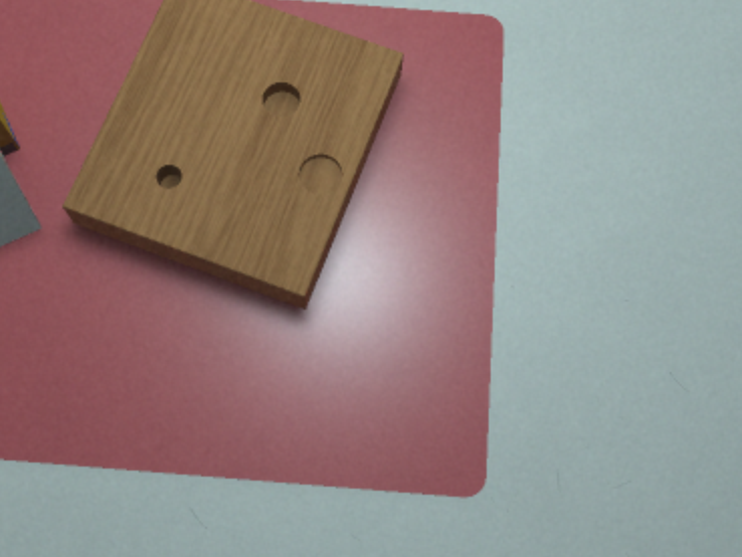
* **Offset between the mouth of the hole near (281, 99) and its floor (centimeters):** 1
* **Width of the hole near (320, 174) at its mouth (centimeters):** 2
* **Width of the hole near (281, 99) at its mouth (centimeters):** 2
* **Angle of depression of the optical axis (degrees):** 73
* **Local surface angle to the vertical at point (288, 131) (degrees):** 90
